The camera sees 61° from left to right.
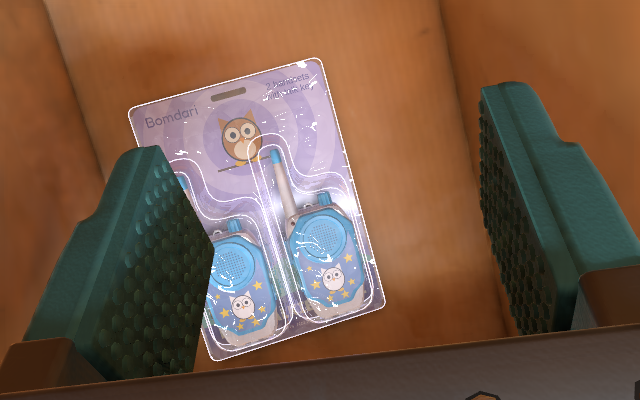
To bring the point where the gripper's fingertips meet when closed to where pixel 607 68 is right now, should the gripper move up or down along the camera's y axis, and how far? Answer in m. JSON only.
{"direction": "up", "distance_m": 0.058}

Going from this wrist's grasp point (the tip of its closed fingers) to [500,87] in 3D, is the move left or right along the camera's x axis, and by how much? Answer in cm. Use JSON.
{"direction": "right", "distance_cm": 3.4}

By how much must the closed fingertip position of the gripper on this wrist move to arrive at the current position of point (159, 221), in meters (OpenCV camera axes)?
(-0.037, 0.010, -0.014)

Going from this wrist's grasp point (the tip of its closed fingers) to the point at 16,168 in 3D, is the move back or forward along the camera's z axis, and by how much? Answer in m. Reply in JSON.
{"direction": "forward", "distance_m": 0.140}

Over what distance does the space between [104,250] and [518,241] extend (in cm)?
7.6

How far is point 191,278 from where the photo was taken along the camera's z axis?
0.421ft

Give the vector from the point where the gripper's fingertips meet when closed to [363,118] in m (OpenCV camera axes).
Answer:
(0.033, -0.061, 0.307)

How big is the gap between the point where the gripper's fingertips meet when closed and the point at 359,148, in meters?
0.314

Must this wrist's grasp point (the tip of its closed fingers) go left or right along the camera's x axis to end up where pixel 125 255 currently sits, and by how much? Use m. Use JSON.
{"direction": "left", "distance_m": 0.039}

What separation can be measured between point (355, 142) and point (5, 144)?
0.831 ft

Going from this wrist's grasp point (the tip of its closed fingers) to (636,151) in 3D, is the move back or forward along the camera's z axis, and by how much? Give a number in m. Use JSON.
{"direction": "forward", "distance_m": 0.127}

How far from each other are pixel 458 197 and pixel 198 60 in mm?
239

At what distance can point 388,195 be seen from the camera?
45.1 cm

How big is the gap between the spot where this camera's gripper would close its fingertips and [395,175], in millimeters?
324

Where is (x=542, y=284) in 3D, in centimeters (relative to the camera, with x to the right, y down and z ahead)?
(3.5, 1.3, 8.5)

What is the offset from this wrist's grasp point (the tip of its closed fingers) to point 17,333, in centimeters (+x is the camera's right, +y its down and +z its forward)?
(-12.9, 6.1, 9.6)

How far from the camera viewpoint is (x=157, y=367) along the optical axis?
0.106 meters

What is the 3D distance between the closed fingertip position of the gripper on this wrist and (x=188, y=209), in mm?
36

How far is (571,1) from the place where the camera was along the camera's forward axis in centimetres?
27.4

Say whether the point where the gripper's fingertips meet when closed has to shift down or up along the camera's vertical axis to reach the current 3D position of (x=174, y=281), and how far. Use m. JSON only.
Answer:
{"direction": "down", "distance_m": 0.023}
